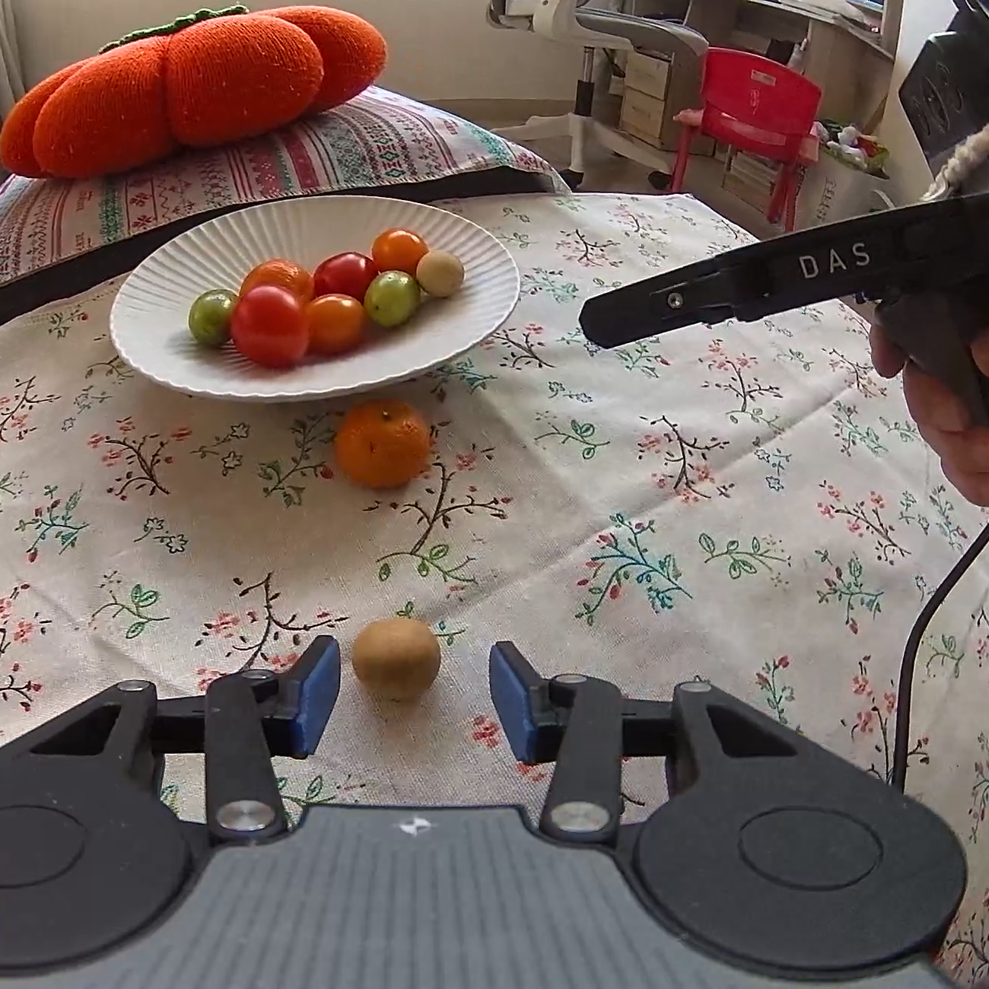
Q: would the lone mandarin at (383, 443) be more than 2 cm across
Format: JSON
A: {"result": true}
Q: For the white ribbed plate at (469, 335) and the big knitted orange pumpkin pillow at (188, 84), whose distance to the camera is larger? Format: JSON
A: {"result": "big knitted orange pumpkin pillow"}
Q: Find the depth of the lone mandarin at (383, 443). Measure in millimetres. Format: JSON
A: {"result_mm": 215}
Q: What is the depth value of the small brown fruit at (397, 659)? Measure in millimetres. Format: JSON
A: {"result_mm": 159}
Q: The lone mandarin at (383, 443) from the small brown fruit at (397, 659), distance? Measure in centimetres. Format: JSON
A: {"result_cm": 9}
